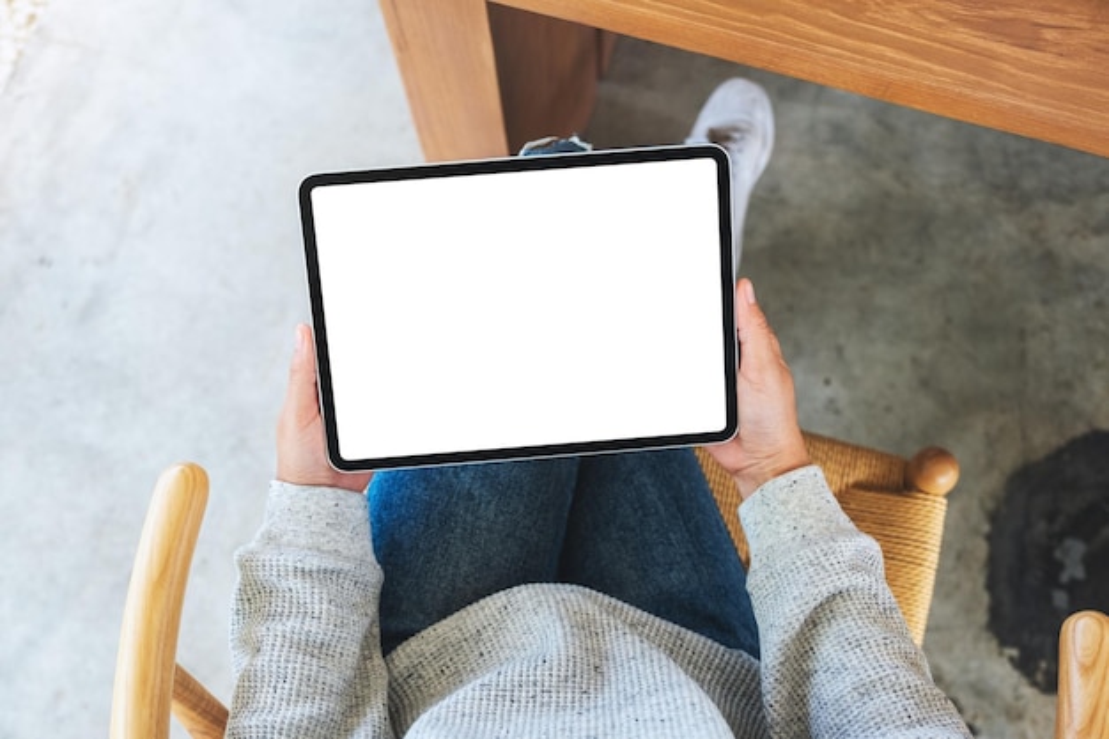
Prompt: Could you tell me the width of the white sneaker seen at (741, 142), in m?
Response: 0.08 m.

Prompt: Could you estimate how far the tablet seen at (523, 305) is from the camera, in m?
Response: 0.85 m.

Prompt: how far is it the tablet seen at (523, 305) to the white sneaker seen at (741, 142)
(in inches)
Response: 18 in.

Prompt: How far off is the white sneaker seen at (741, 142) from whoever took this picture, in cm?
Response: 124 cm.

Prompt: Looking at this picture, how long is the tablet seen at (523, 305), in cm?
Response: 26 cm.

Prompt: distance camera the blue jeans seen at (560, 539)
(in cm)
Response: 94 cm.

